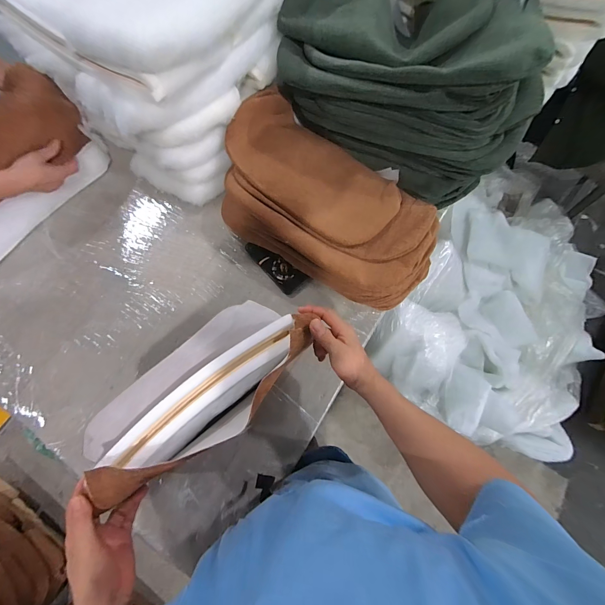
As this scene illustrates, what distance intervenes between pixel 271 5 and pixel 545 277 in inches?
52.09

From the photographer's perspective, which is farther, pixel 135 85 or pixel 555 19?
pixel 555 19

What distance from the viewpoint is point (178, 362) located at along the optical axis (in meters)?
0.46

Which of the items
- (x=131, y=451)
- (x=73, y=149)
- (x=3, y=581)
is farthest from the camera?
(x=3, y=581)

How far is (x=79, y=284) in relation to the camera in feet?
2.31

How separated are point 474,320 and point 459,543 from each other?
40.82 inches

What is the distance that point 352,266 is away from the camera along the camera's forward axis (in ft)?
2.06

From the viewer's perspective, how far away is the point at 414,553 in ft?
0.73

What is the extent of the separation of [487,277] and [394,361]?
1.512ft

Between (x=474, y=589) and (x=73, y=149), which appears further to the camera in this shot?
(x=73, y=149)

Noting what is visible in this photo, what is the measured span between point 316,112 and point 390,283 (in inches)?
16.54

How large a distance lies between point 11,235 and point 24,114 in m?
0.27

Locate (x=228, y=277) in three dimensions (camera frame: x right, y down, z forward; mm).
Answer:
(-181, -62, 721)

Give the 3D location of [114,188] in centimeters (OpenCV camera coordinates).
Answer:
(-50.8, -30.5, 78.0)

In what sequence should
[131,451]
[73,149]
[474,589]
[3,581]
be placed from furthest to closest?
[3,581], [73,149], [131,451], [474,589]

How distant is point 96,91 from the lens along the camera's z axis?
1.782 ft

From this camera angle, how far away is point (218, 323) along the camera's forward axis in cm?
47.7

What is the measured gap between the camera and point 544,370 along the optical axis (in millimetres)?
1118

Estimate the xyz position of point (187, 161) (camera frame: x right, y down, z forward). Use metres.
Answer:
(-0.258, -0.312, 0.650)

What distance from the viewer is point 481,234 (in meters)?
1.11

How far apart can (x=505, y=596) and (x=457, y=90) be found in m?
0.67

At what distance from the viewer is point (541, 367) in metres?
1.11
